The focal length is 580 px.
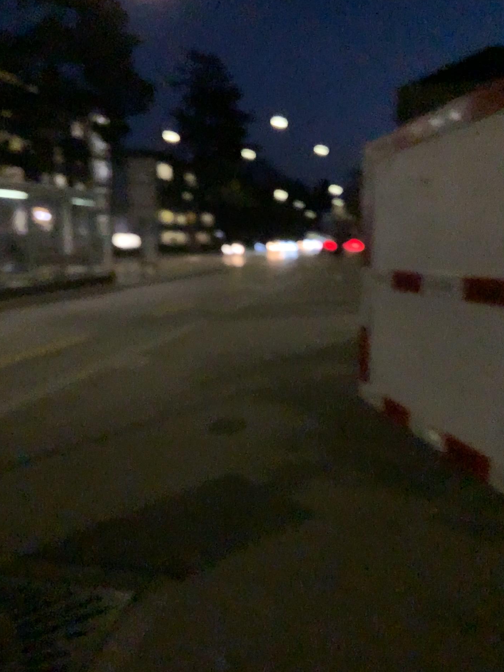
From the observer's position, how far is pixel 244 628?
206cm

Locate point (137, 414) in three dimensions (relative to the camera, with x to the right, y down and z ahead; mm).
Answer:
(-899, 620, 4572)

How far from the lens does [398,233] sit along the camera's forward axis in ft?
13.9

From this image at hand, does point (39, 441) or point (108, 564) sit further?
point (39, 441)

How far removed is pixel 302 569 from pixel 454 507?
3.14ft

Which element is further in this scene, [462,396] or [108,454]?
[108,454]

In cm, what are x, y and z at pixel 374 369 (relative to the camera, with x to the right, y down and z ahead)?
(102, 28, 484)

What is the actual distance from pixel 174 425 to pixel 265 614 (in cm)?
229

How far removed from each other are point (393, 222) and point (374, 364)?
120cm

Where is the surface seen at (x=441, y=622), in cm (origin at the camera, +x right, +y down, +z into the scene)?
(67, 101, 206)

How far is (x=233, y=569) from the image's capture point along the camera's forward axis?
243cm

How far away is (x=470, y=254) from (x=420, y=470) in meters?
1.29

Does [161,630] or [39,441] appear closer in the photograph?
[161,630]

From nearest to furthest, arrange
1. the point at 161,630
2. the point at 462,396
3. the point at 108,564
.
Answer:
the point at 161,630
the point at 108,564
the point at 462,396

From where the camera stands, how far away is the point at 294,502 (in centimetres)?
304

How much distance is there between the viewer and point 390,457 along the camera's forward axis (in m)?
3.63

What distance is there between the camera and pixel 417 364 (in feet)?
13.3

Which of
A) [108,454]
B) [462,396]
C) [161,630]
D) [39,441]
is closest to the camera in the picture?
[161,630]

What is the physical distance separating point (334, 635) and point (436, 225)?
102 inches

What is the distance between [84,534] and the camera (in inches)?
108

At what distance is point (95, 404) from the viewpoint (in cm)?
490

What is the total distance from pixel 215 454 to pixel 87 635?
5.74 feet

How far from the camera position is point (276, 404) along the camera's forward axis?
4897 millimetres
